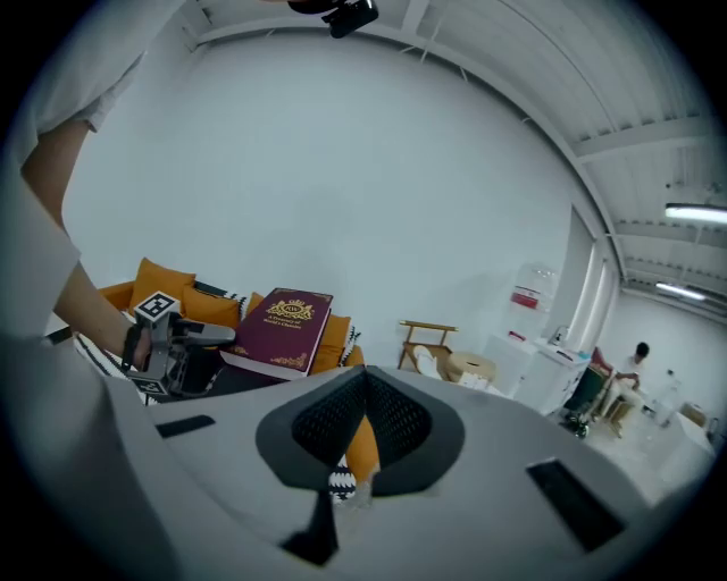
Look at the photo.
How far is the spot at 364,334 from where the picture was taken (centimetres)? Round it.
=> Close to 103cm.
Estimate depth: the spot at 385,303. Use centimetres. Round it.
=> Maybe 102cm.
I want to know how far the spot at 393,345 is from the camera. Use centimetres. Round it.
=> Roughly 107cm from the viewpoint.
